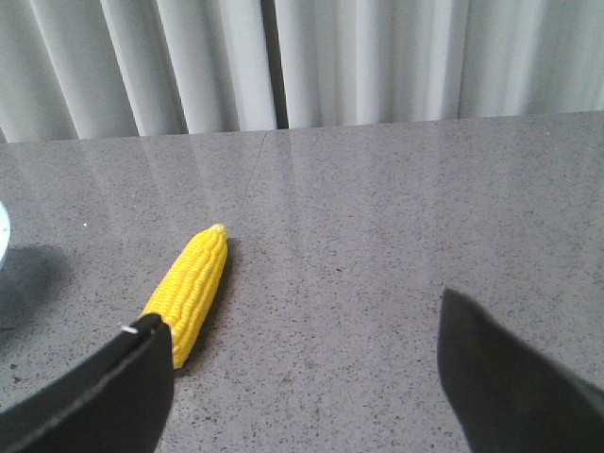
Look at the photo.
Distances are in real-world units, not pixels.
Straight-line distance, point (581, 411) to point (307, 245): 43.4 centimeters.
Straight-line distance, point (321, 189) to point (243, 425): 32.9 centimeters.
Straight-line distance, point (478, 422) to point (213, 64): 73.8 centimeters.
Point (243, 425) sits 33.3 centimeters from the camera.
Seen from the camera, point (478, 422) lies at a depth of 9.6 centimeters.
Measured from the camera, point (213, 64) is 75.3 centimeters away.
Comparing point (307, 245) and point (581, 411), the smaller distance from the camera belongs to point (581, 411).
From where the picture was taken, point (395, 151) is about 66.8 centimeters away.
